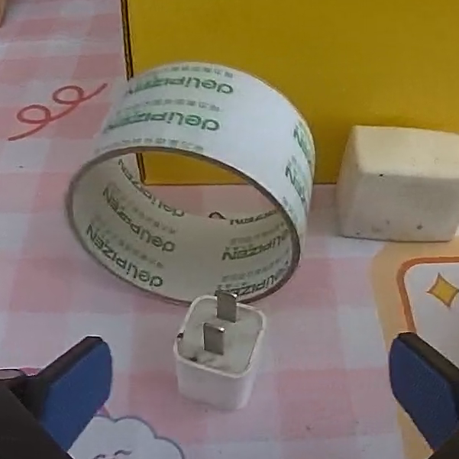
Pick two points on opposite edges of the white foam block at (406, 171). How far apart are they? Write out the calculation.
Real size ≈ 4.9 cm
Edge pixels: (403, 241), (409, 128)
Apparent size = √((409 − 403)² + (241 − 128)²) = 113 px
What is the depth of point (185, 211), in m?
0.254
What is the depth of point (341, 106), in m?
0.232
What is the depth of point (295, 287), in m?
0.229
